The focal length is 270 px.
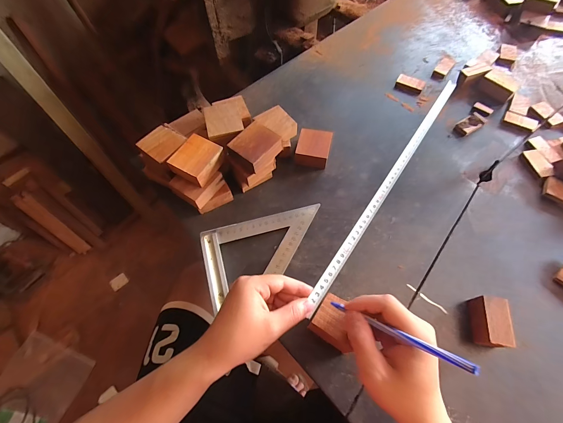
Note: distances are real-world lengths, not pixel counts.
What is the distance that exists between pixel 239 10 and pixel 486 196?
714mm

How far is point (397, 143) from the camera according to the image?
490 millimetres

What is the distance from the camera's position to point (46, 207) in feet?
3.755

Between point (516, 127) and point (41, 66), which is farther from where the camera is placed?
point (41, 66)

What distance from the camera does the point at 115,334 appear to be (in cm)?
116.3

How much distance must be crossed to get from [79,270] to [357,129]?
1.397m

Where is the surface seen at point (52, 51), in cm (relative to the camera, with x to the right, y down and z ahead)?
(-80.8, -56.3, 96.3)

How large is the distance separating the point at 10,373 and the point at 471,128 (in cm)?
168.5

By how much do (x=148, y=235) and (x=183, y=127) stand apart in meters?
0.976

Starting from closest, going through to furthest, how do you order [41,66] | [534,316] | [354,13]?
[534,316], [354,13], [41,66]

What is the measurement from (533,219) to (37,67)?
1.444m

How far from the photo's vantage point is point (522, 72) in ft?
1.932

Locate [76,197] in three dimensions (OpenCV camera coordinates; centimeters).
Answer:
(-98.1, -6.6, 130.6)

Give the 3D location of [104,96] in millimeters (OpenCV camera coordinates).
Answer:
(-717, -465, 1107)

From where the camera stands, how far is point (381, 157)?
477 millimetres

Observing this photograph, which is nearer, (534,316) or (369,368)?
(369,368)

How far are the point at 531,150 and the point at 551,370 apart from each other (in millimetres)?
356

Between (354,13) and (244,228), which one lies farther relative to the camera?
(354,13)

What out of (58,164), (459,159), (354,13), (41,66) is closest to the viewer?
(459,159)

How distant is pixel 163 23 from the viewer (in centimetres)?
98.0

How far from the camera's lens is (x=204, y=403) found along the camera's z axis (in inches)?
20.41

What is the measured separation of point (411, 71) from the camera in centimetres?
59.3

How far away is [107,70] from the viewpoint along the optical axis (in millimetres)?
1067
